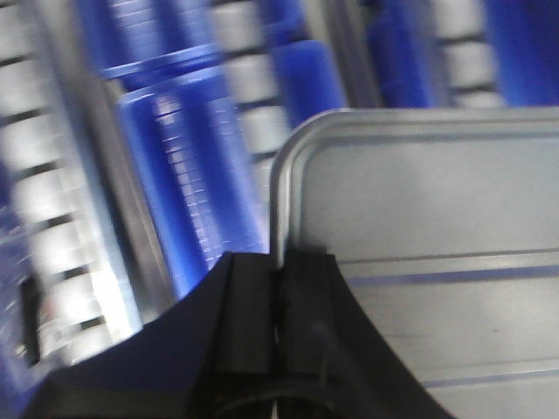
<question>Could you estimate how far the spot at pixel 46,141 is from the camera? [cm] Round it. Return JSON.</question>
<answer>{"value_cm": 27}</answer>
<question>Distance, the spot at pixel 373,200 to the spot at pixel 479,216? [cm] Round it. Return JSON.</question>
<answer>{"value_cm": 3}</answer>
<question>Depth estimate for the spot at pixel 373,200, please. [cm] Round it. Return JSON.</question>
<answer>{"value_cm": 12}</answer>
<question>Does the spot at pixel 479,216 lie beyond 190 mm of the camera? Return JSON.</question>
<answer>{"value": false}</answer>
